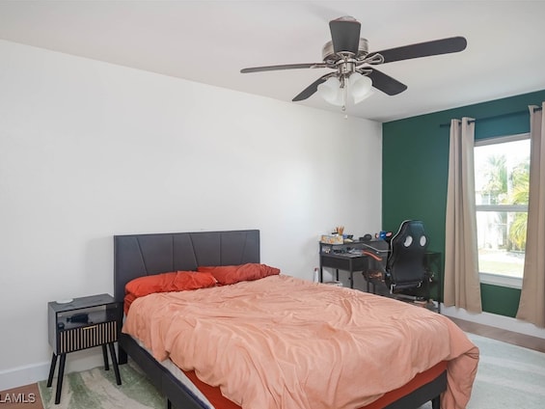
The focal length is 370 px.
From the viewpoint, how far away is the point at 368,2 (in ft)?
7.28

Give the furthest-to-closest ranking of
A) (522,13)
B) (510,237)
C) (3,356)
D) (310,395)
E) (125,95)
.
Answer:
(510,237), (125,95), (3,356), (522,13), (310,395)

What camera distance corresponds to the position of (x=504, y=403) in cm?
252

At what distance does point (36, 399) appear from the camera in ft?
8.47

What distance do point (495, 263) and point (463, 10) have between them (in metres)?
3.17

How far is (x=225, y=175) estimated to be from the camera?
3.90 meters

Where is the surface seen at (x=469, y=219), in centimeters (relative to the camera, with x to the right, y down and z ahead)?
(232, 18, 431)

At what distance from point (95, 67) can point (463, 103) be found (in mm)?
4001

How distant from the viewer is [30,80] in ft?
9.41

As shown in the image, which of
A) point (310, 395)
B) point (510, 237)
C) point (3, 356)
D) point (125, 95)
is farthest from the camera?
point (510, 237)

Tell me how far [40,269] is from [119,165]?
3.36 feet

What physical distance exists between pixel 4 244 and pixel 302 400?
2.49 m

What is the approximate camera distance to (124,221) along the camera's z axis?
326cm

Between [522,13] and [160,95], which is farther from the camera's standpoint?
[160,95]

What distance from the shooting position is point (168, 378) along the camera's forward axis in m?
2.19

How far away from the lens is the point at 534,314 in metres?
3.79

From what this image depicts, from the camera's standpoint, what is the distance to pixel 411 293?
4856 millimetres

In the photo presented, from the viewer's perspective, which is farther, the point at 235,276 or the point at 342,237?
the point at 342,237

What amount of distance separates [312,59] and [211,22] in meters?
0.95

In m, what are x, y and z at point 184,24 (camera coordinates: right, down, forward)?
(-0.59, -1.22, 2.50)

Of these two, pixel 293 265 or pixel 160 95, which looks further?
pixel 293 265

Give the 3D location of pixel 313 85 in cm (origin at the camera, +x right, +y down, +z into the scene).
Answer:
(29, -85, 261)

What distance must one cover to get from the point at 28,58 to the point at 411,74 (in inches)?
127
